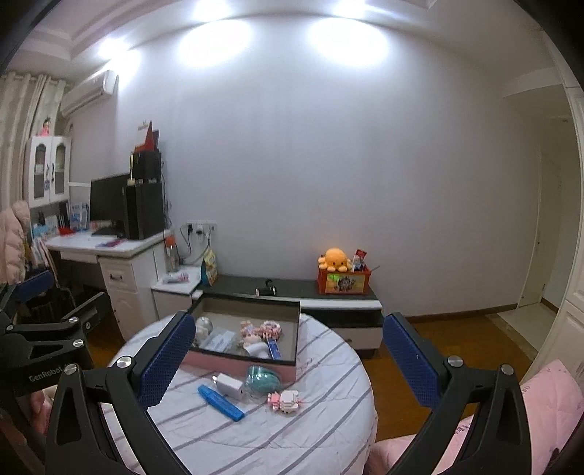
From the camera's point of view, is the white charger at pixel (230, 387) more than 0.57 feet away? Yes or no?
yes
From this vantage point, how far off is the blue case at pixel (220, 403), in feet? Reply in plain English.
About 1.0 feet.
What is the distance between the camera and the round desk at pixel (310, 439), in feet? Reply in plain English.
Estimated at 0.9 feet.
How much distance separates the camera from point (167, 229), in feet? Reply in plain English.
Maybe 5.0 feet.
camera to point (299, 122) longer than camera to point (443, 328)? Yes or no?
no
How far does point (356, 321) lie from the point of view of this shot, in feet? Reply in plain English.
4.3 feet.
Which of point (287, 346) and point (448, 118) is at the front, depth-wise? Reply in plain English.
Point (287, 346) is closer to the camera.
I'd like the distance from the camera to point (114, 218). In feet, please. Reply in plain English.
That's 4.4 feet.
